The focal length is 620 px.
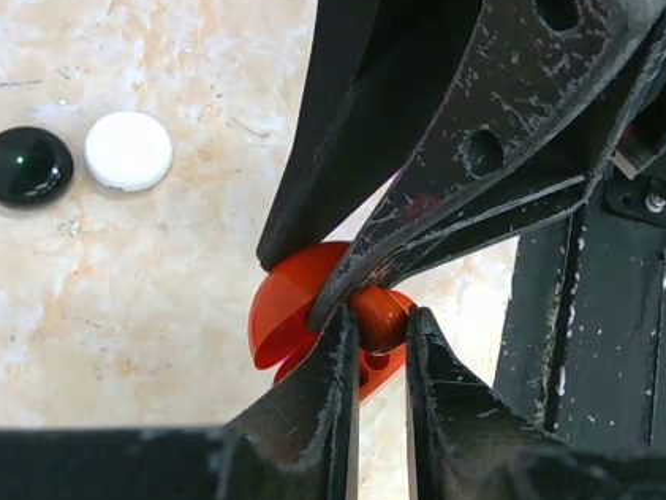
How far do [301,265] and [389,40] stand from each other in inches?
2.52

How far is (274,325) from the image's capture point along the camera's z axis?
0.151 m

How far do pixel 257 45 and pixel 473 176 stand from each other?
350 mm

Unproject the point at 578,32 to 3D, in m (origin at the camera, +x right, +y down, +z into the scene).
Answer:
(0.030, -0.026, 0.072)

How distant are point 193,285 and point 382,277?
23.4 cm

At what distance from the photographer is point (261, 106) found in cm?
40.9

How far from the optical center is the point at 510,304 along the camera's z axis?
0.391 m

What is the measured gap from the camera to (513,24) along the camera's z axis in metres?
0.081

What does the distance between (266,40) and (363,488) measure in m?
0.294

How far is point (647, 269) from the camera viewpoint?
0.401m

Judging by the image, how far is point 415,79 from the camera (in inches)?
5.21

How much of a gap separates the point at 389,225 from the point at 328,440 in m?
0.057

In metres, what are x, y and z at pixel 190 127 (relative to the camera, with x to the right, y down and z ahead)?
(-0.089, -0.078, 0.398)

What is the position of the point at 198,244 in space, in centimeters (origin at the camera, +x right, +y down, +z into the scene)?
(-7.9, -0.3, 37.5)

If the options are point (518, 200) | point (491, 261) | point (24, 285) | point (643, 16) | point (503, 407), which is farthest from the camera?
point (491, 261)

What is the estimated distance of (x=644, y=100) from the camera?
4.09 inches

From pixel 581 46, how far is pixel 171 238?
0.327m

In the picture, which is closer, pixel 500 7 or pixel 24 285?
pixel 500 7

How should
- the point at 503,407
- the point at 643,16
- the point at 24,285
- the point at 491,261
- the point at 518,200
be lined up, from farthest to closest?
the point at 491,261 → the point at 24,285 → the point at 518,200 → the point at 503,407 → the point at 643,16

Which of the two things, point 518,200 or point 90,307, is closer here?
point 518,200

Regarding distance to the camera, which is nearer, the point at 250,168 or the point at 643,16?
the point at 643,16

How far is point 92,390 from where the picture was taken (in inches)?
13.52

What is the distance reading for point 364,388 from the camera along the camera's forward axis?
6.47 inches
